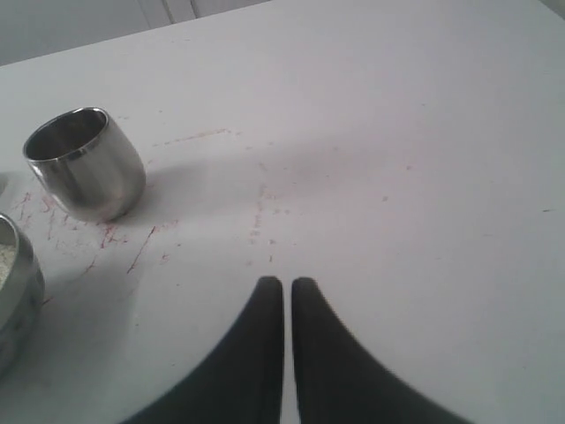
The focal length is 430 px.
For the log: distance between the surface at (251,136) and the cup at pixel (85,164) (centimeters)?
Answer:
16.1 cm.
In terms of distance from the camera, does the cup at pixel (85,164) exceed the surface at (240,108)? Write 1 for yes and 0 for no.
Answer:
0
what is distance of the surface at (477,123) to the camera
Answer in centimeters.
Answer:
38.1 cm.
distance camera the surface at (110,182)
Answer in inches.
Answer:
13.7 in.
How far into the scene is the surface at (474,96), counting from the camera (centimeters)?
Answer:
41.0 cm.
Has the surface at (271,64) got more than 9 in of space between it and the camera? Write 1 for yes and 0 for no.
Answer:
1
